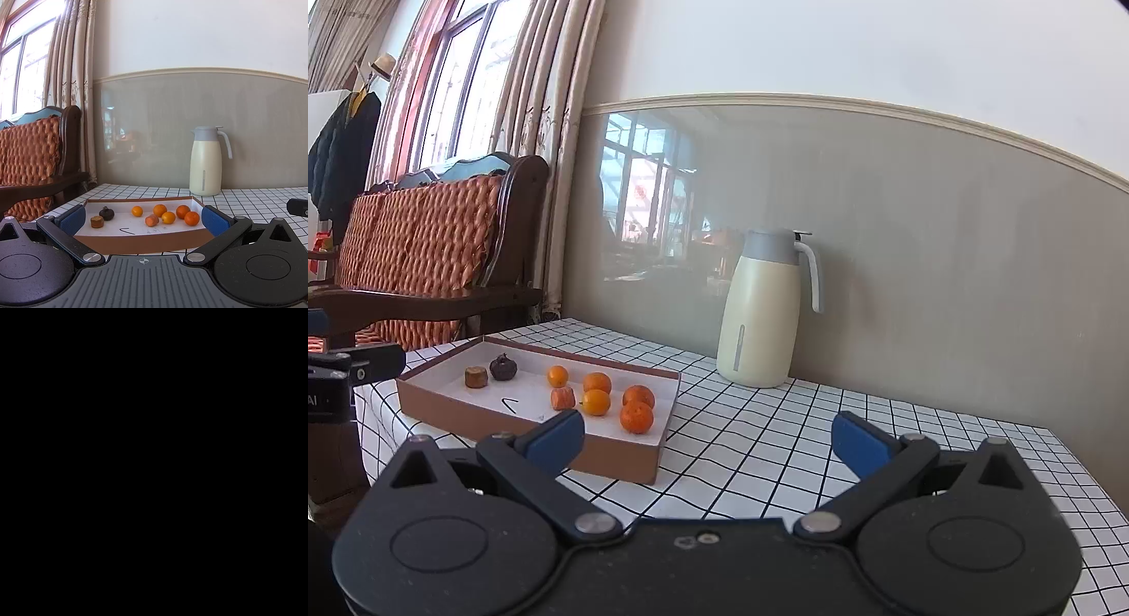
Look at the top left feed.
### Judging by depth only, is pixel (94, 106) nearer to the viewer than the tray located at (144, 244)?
nope

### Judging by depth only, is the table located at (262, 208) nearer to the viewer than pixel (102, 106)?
yep

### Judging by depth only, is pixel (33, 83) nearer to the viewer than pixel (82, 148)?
nope

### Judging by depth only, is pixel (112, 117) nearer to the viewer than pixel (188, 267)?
nope

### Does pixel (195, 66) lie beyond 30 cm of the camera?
yep

